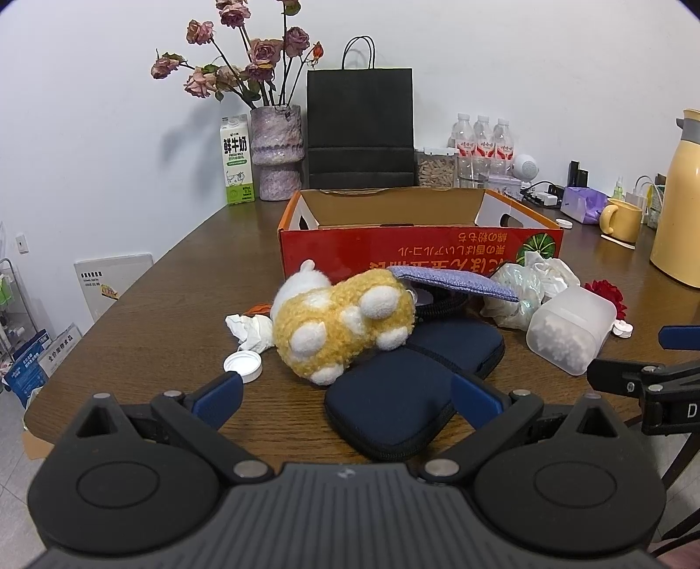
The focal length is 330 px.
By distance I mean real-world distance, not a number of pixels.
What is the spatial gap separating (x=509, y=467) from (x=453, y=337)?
17.8 cm

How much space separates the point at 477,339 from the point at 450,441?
0.078 meters

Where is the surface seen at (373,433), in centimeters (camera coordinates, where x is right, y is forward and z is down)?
(1.4, 16.7, 7.7)

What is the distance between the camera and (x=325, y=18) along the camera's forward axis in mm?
647

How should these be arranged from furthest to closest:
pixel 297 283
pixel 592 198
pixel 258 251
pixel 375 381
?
1. pixel 592 198
2. pixel 258 251
3. pixel 297 283
4. pixel 375 381

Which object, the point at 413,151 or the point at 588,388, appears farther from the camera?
the point at 413,151

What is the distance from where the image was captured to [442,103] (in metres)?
0.764

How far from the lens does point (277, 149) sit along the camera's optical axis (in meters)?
0.718

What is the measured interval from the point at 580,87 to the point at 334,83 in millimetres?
798

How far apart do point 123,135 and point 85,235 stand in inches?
16.34

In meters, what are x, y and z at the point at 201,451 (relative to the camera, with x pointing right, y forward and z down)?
(-0.033, 0.063, 0.036)

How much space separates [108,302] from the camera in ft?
3.419

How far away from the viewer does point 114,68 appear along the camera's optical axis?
65.4 cm

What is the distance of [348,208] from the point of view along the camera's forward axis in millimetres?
531

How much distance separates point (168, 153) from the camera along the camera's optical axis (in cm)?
81.6

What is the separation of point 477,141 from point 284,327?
32.27 inches

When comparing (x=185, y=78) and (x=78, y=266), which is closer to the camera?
(x=185, y=78)

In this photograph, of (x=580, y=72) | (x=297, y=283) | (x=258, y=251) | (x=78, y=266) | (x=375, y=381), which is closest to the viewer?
(x=375, y=381)

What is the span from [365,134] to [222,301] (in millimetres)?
561

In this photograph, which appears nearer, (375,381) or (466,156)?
(375,381)

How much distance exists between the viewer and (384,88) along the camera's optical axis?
65.9 cm

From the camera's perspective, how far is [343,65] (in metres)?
0.713

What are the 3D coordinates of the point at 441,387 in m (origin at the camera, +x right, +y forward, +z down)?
(0.057, 0.186, 0.057)
